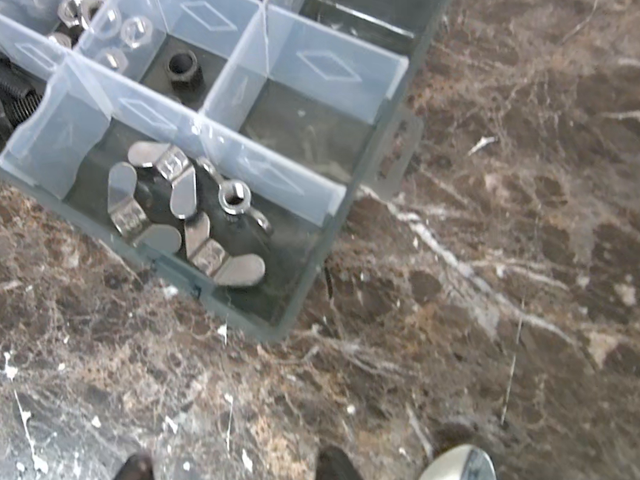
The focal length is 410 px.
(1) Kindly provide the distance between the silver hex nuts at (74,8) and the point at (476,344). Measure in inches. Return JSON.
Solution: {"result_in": 11.9}
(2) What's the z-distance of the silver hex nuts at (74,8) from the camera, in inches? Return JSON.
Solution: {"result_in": 9.4}
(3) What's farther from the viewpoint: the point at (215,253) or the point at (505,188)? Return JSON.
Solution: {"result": "point at (505,188)"}
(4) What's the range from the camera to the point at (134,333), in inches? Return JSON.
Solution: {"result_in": 8.1}
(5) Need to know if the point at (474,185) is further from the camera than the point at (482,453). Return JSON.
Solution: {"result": true}
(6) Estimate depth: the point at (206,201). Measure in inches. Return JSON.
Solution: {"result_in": 8.6}
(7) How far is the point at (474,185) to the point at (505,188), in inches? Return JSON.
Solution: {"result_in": 0.6}
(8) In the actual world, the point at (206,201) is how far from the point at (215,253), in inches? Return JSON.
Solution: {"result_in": 1.3}
